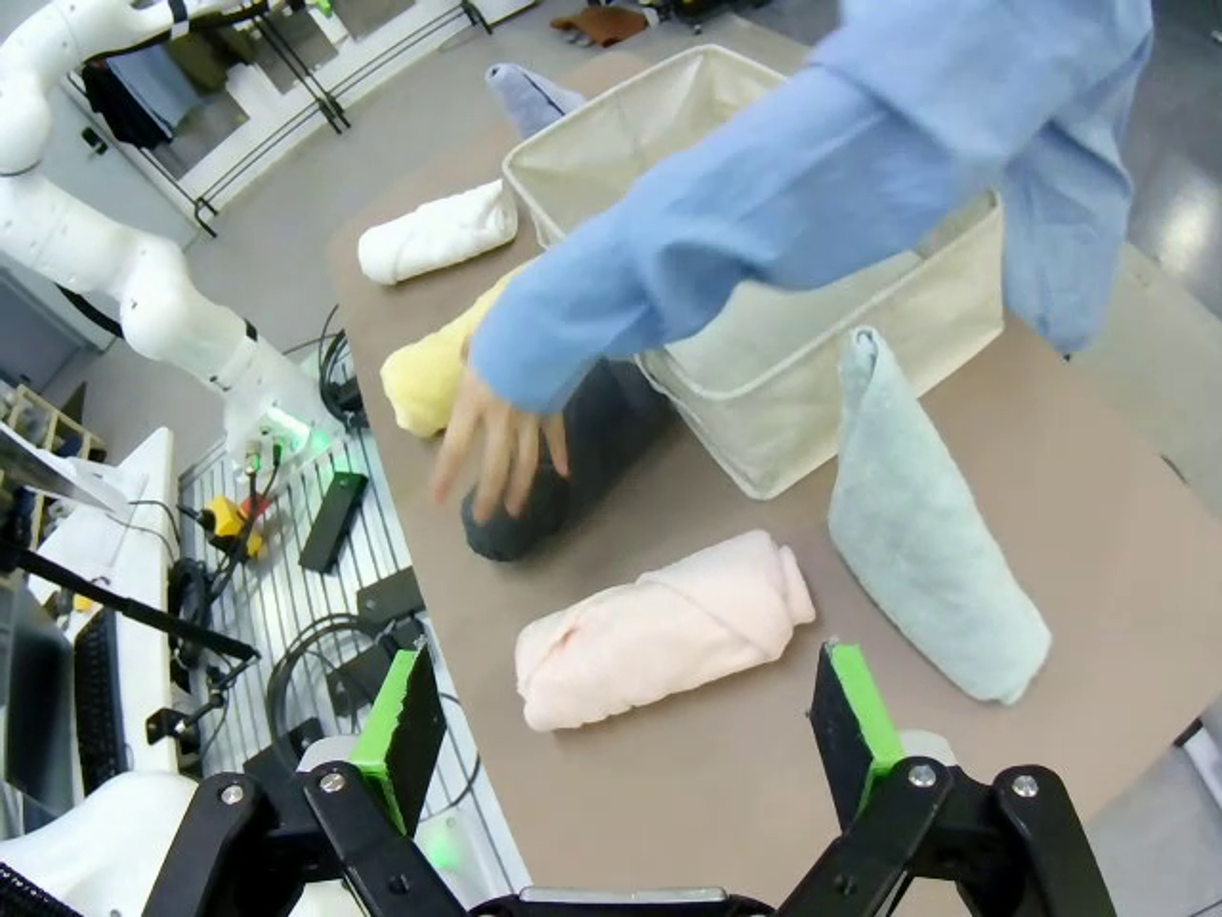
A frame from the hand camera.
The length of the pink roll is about 8.3 inches.
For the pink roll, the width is 3.2 inches.
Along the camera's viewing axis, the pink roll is 17.5 inches out.
